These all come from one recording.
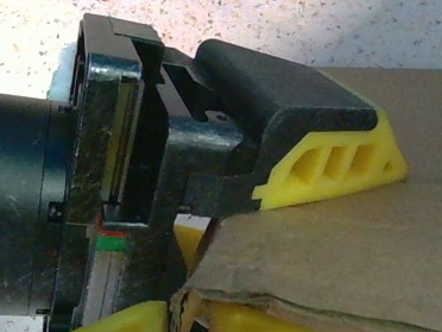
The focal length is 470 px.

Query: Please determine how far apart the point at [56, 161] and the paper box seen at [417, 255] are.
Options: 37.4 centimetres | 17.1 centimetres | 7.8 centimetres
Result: 7.8 centimetres
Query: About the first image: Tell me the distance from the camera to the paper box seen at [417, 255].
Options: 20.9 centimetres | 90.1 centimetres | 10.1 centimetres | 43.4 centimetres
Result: 10.1 centimetres
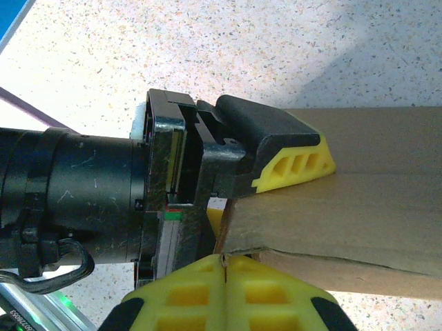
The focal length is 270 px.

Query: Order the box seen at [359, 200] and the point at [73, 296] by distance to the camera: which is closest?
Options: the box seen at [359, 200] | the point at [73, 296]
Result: the box seen at [359, 200]
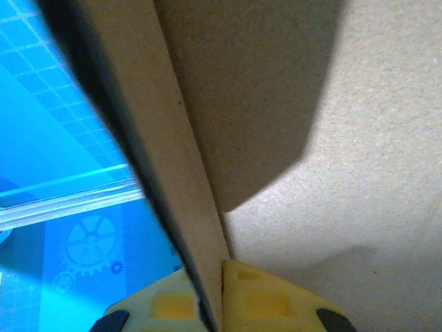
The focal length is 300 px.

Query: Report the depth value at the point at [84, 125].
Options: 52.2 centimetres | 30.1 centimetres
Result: 52.2 centimetres
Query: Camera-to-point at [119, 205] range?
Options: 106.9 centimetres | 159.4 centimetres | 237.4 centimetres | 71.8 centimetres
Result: 71.8 centimetres
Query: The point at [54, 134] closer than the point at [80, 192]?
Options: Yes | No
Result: Yes
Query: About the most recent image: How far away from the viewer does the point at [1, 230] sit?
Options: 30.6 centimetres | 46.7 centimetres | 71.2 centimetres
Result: 71.2 centimetres
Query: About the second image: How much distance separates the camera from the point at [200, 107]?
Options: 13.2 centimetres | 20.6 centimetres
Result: 13.2 centimetres
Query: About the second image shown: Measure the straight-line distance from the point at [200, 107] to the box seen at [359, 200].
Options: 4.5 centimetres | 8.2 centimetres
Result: 8.2 centimetres
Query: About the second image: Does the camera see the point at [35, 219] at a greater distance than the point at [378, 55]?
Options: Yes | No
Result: No
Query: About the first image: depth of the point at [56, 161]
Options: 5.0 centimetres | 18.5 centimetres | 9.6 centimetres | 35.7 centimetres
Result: 9.6 centimetres
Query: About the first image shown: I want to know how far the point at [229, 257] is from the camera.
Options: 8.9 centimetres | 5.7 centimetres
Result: 8.9 centimetres
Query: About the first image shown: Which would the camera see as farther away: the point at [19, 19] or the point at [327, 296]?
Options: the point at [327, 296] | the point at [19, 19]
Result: the point at [19, 19]
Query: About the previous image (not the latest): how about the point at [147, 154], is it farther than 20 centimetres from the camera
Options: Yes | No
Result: No
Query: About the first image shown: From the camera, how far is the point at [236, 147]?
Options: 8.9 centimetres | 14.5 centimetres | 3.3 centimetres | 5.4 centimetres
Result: 8.9 centimetres
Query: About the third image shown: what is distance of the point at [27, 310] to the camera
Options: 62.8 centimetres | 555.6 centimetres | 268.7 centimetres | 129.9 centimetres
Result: 62.8 centimetres
